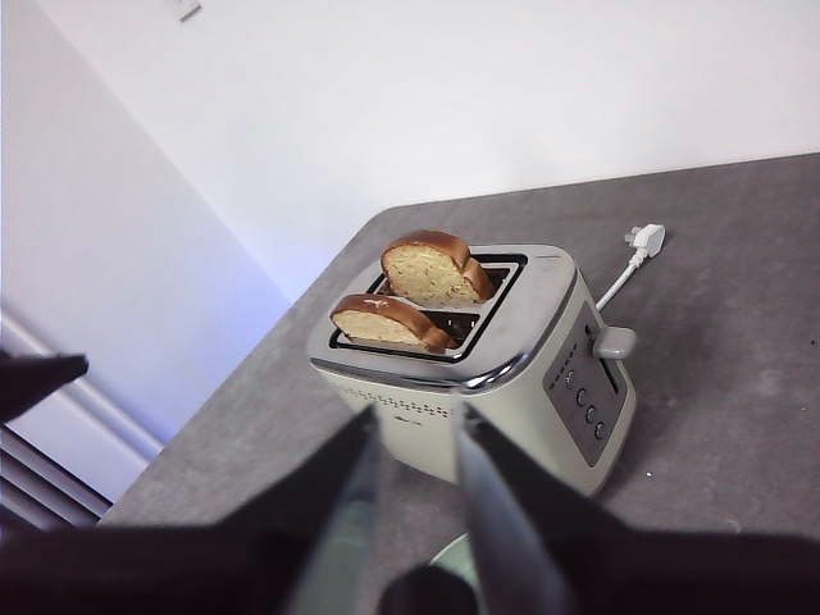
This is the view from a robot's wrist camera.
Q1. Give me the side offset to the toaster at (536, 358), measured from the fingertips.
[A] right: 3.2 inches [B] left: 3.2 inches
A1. A

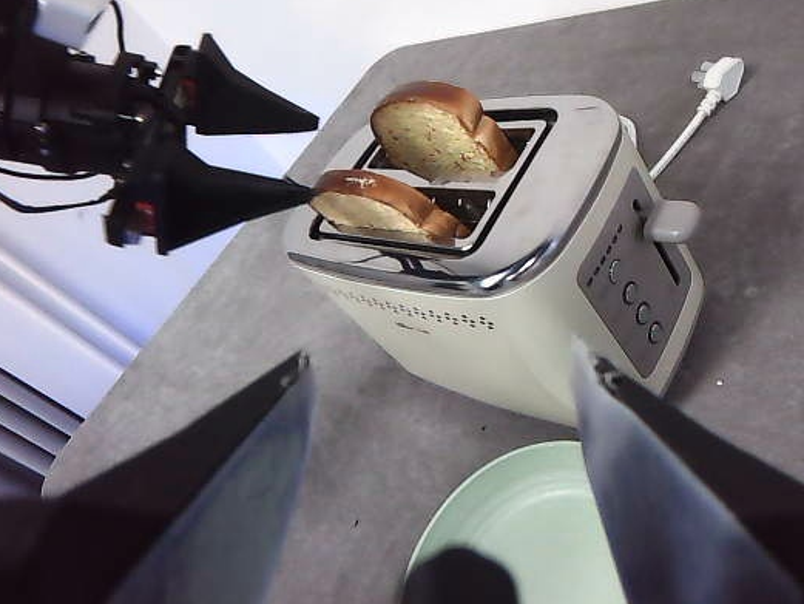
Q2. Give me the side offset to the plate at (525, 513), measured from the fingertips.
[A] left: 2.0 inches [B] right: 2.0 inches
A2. B

